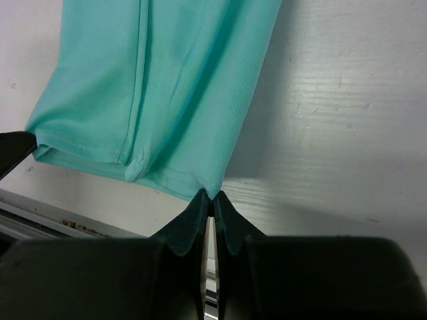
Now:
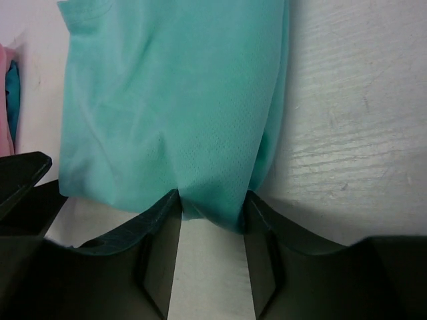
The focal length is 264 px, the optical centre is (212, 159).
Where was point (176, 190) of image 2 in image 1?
on the gripper
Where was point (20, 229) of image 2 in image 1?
out of view
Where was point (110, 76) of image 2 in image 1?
out of view
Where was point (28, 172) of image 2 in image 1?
moved
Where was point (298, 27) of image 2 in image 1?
out of view
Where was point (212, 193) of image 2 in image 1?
moved
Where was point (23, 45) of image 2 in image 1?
out of view
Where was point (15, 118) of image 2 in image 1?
out of view
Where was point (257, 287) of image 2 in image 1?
on the gripper
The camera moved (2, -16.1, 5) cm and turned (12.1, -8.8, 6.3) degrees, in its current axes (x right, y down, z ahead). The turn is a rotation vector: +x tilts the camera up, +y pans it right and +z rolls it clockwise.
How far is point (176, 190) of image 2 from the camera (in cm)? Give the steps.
In image 1: it moves with the camera, so can't triangulate
Depth: about 14.2 cm
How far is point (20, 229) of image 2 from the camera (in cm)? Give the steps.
In image 1: out of view, so can't triangulate
Depth: about 24.2 cm
